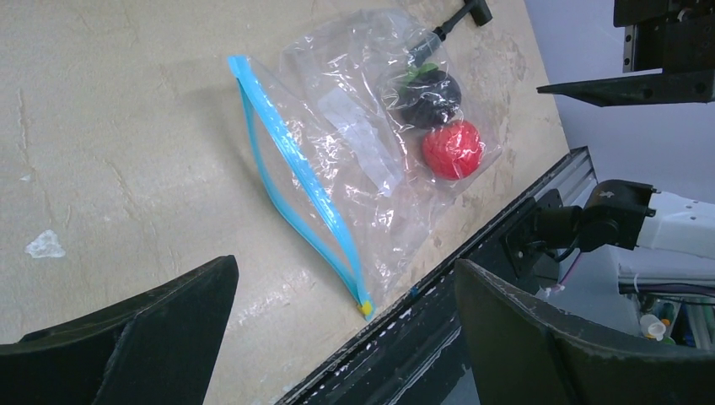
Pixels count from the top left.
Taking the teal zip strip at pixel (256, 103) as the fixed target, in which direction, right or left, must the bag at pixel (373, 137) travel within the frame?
left

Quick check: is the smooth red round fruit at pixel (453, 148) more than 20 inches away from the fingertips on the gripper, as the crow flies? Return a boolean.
false

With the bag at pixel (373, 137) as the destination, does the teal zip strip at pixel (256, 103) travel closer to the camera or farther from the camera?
farther

